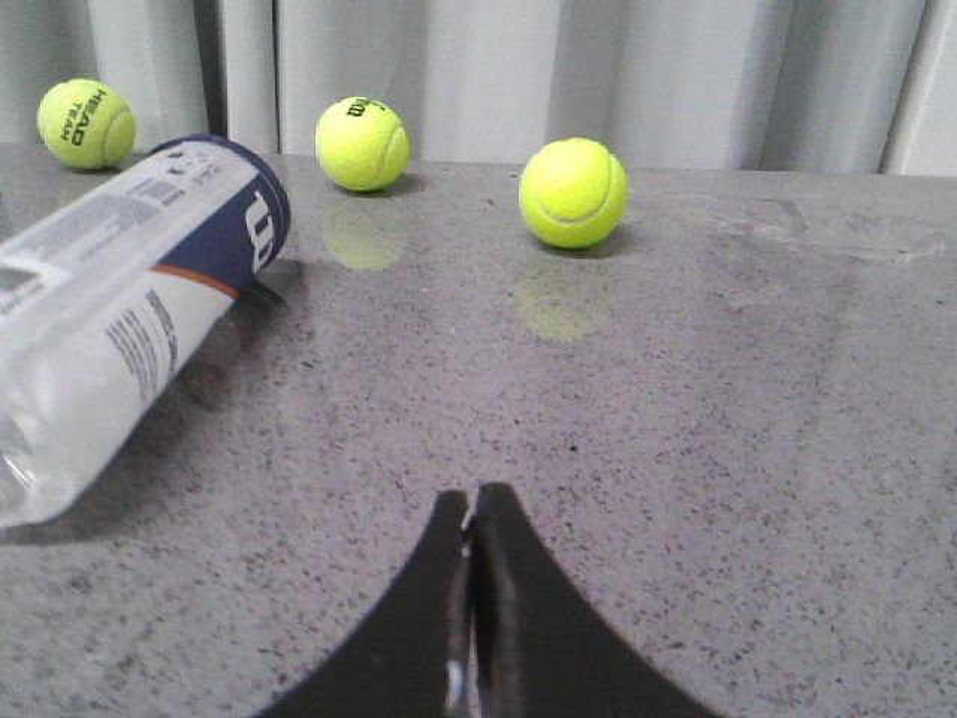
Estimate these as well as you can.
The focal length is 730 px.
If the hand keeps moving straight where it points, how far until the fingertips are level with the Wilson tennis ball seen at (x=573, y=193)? 33.5 cm
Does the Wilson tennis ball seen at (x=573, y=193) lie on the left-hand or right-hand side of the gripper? right
